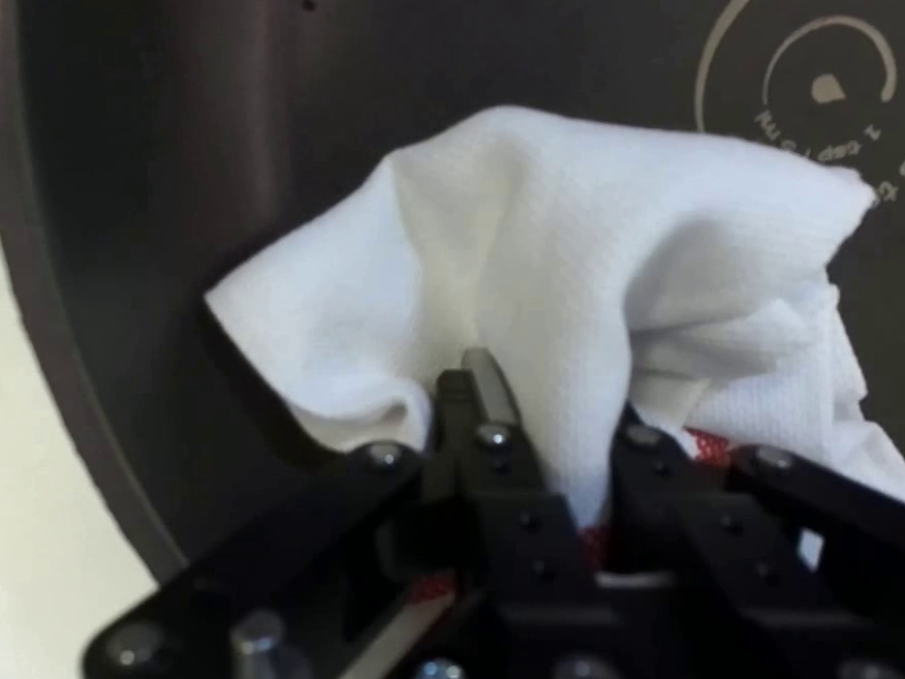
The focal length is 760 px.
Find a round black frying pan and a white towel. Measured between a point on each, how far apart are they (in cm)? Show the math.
Round black frying pan: at (207, 76), depth ≈ 14.2 cm
White towel: at (606, 249), depth ≈ 12.9 cm
Difference across the image ≈ 7.9 cm
Depth difference = 14.2 - 12.9 = 1.3 cm
Distance = sqrt(difference across the image^2 + depth difference^2) = sqrt(7.9^2 + 1.3^2) = 8.0 cm
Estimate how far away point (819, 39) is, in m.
0.164
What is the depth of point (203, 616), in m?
0.086
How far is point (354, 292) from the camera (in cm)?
15.3
